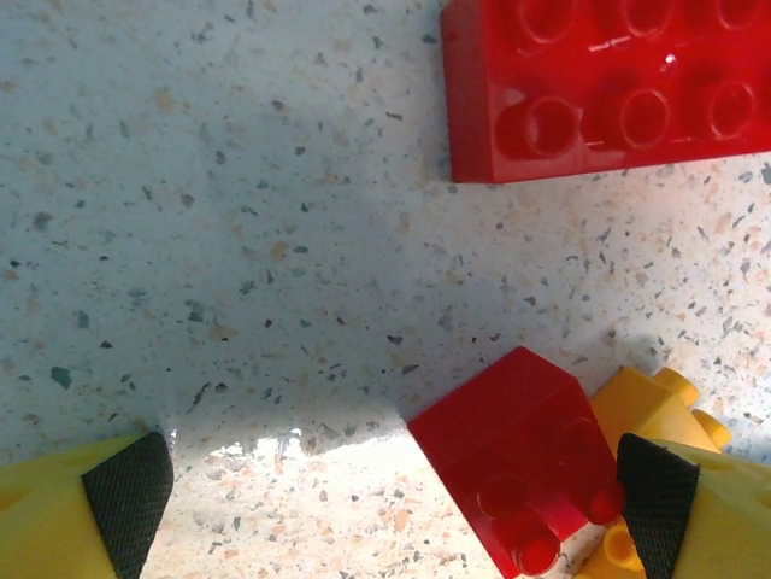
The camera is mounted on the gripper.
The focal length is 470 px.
The orange-yellow brick near 645,416 is positioned to the gripper's right.
The small red brick near 513,458 is positioned to the gripper's right.
The large red brick near 608,91 is positioned to the gripper's right.
Depth-wise, along the approach, the orange-yellow brick near 645,416 lies in front of the fingers by 1 cm.
The vertical component of the large red brick near 608,91's offset from the gripper axis, in the wrist image, is 7 cm up.
Seen from the camera, the small red brick near 513,458 lies at a depth of 9 cm.
